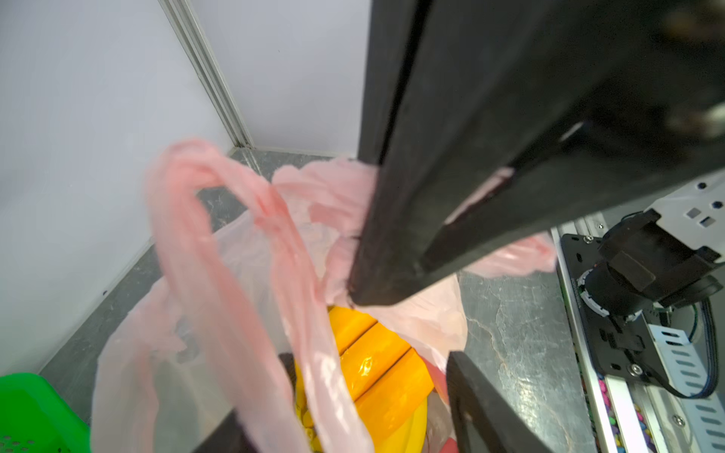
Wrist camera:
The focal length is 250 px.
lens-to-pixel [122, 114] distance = 0.449 metres
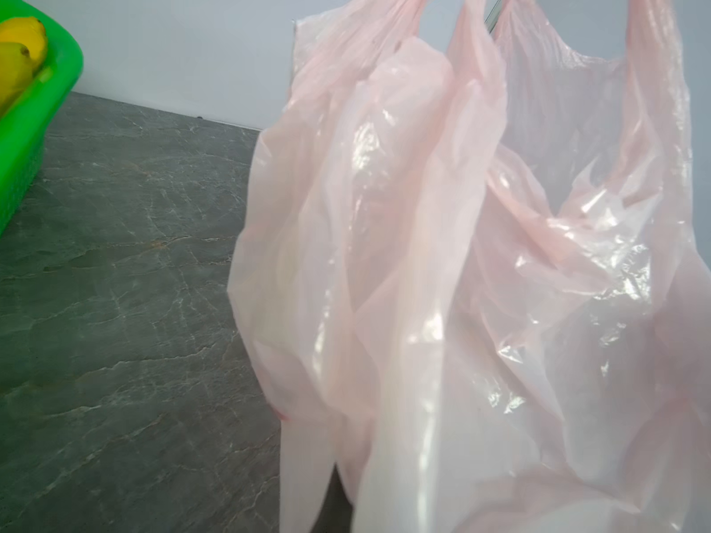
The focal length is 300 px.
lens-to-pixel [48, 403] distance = 0.171 metres
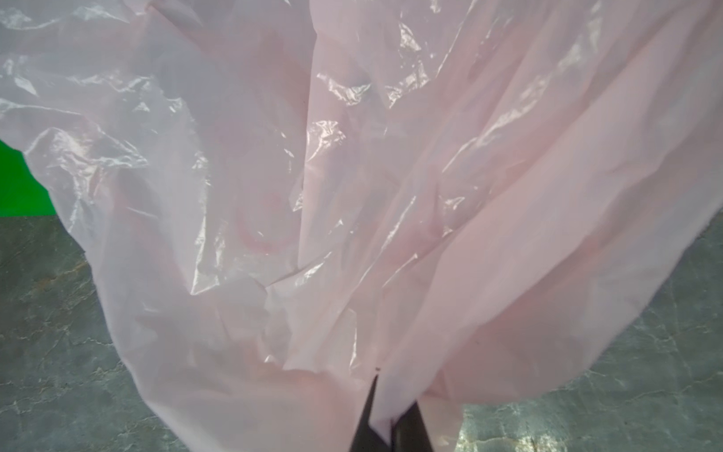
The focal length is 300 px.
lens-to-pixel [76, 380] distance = 0.277 metres
